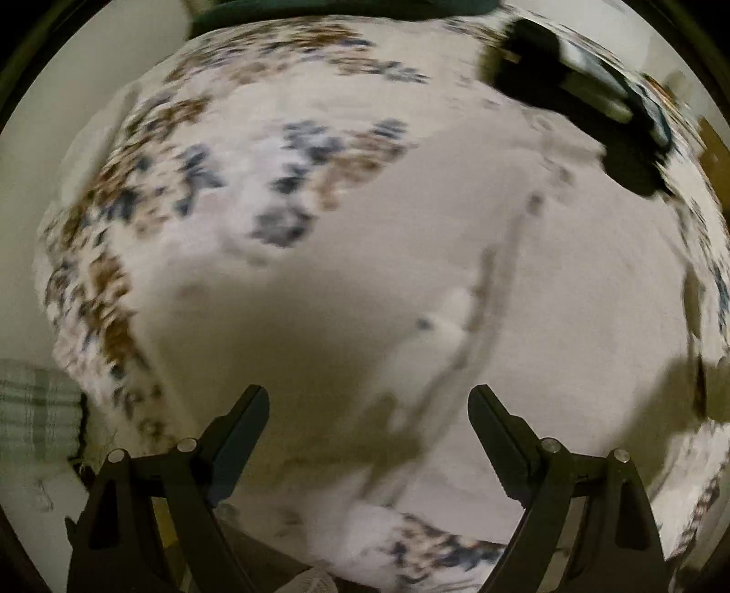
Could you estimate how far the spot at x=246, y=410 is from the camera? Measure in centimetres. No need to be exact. ~9 cm
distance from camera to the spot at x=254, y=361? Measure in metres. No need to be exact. ~0.18 m
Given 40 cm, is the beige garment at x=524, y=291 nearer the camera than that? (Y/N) Y
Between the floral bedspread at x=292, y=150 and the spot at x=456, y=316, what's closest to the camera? the spot at x=456, y=316
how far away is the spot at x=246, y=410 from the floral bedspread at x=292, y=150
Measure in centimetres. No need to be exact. ~23 cm
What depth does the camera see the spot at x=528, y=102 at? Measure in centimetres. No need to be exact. ~24 cm
